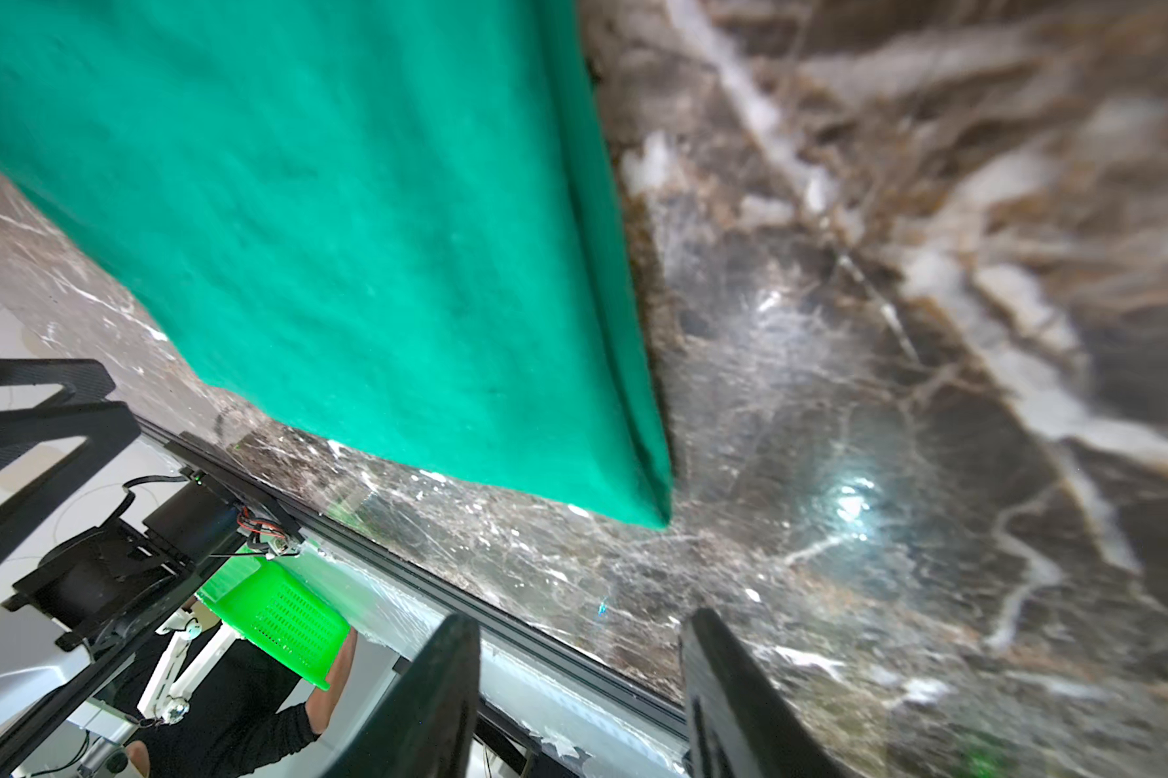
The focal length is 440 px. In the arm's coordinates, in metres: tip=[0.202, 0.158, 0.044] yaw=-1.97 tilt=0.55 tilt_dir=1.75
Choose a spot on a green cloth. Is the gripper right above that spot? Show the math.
Green cloth: pixel (326, 168)
Going straight down, the gripper lands at: (637, 510)
Gap right in the image ≈ -0.064 m
Gap up in the image ≈ 0.074 m
Image right, in the arm's axes = (cos(yaw), sin(yaw)) = (cos(-1.97), sin(-1.97)) = (-0.389, -0.921)
Image up, in the arm's axes = (-sin(yaw), cos(yaw)) = (0.921, -0.389)
Move = gap right · image right + gap up · image up = -0.064 · (-0.389, -0.921) + 0.074 · (0.921, -0.389) = (0.093, 0.030) m
Goal = tip + move = (0.202, 0.158) + (0.093, 0.030) = (0.295, 0.188) m
Length of the move = √(0.093² + 0.030²) = 0.098 m
Lined up (within 0.02 m)? 0.098 ≥ 0.02, so no
